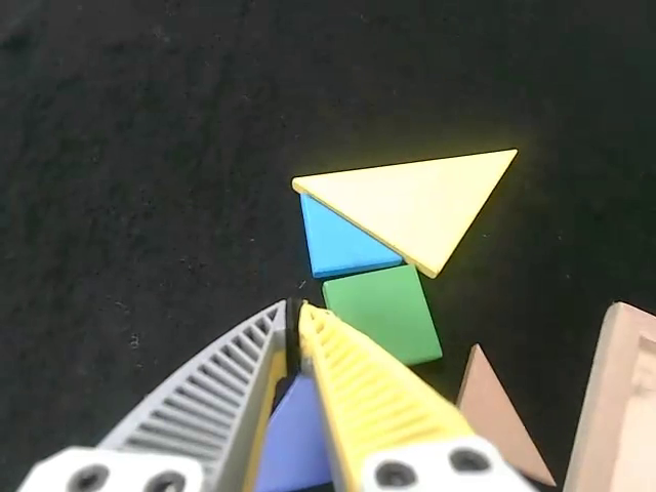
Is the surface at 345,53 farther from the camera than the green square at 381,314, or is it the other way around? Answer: surface at 345,53
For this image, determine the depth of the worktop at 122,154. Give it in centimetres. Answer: 20.0
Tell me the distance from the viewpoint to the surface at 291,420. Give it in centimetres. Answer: 15.0
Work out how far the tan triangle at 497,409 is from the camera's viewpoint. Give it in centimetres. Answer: 15.6
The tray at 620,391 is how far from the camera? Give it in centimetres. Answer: 16.5
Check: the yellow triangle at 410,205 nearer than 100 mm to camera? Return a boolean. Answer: False
